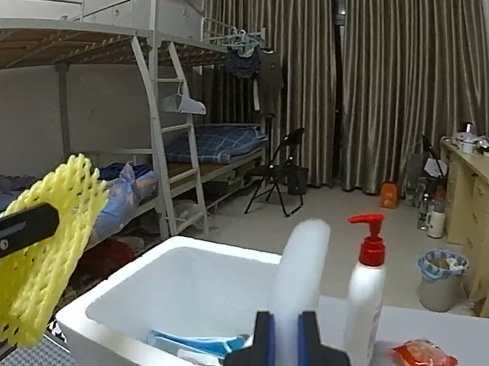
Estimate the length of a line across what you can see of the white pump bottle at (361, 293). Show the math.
True span ≈ 3.7 cm
Edge pixels: (347, 293), (382, 294)
Span in the image = √((382 - 347)² + (294 - 293)²) = 35 px
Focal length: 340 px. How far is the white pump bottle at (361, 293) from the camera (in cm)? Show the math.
Depth = focal length · true span / span in the image = 340 · 3.7 / 35 = 35.9 cm
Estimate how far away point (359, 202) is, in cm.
343.2
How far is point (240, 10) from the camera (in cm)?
340.3
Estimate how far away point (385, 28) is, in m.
3.047
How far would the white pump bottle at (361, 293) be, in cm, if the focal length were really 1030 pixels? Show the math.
Depth = focal length · true span / span in the image = 1030 · 3.7 / 35 = 108.9 cm
